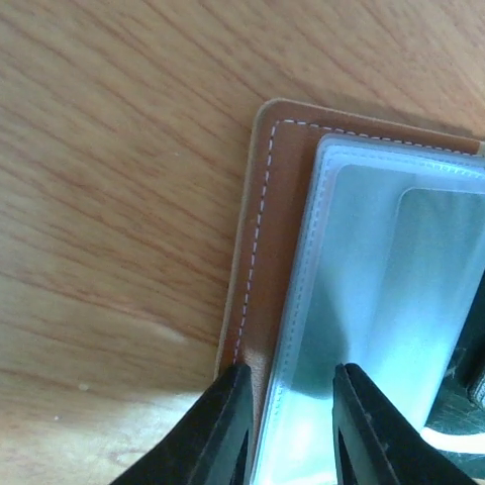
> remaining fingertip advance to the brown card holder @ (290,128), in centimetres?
Approximately 1.1 cm
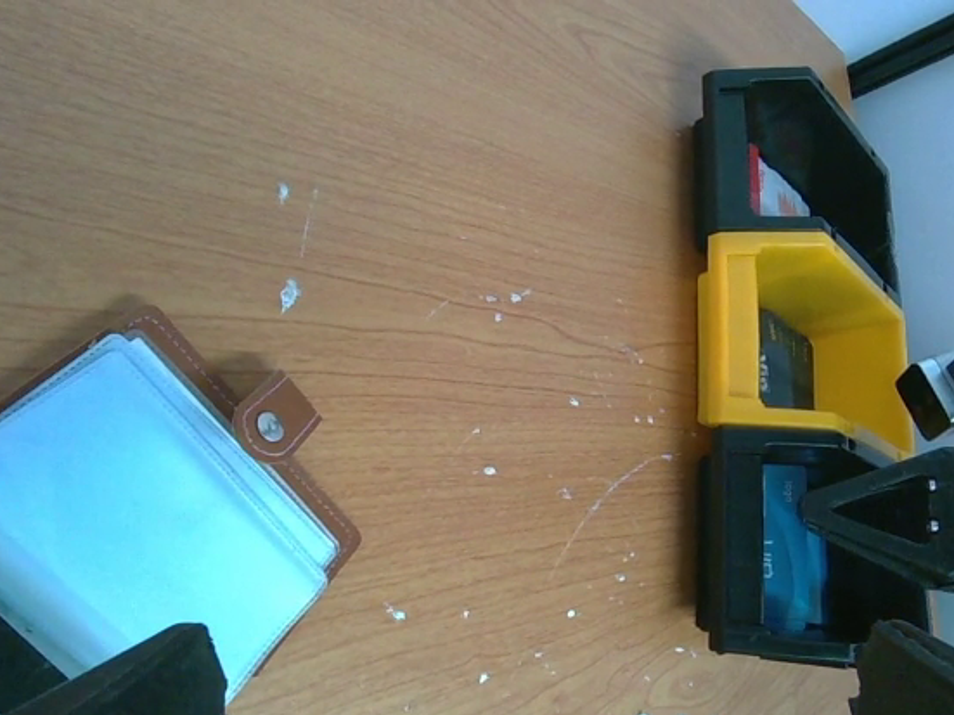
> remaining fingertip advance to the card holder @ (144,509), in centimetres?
Approximately 8.5 cm
